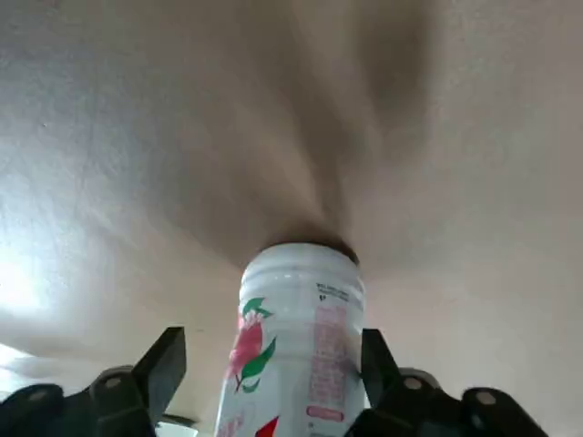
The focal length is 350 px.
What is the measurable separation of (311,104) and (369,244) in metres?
0.08

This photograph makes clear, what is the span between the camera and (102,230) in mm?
183

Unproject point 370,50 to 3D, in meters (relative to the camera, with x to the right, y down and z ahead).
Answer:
(0.022, -0.049, 0.100)

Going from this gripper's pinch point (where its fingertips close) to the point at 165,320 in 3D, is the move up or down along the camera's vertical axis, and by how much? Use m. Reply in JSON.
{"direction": "down", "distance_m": 0.026}

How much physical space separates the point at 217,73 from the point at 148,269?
0.14 metres

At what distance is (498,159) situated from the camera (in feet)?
0.41

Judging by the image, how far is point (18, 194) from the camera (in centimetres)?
16.6

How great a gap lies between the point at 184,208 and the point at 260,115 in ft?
0.21

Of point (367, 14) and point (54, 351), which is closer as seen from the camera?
point (367, 14)

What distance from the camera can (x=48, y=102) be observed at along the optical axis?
0.12 metres

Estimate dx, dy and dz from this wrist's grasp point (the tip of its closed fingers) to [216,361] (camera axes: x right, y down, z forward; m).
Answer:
(-0.069, 0.089, 0.198)

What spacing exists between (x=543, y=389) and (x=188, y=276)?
0.35 meters

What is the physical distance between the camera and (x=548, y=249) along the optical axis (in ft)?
0.54

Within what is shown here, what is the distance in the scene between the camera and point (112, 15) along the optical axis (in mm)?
98

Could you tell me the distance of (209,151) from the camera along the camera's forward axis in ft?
0.44

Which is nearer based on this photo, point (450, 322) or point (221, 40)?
point (221, 40)

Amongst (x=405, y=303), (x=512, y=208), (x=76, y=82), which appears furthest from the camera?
(x=405, y=303)

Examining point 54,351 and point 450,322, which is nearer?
point 450,322

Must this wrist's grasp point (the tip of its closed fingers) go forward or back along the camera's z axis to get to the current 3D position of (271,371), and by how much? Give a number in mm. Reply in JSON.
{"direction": "back", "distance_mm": 23}

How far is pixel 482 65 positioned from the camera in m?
0.10

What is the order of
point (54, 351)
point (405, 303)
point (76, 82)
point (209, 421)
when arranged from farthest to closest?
point (209, 421), point (54, 351), point (405, 303), point (76, 82)

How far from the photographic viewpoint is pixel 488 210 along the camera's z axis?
0.15 metres

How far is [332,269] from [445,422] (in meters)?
0.08

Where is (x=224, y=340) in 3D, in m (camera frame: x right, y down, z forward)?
(-0.059, 0.101, 0.302)

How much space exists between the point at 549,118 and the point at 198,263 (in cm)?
17.3

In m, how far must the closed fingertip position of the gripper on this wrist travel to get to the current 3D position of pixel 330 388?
0.04

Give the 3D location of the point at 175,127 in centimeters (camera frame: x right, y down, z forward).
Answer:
(-4.2, -3.5, 12.7)
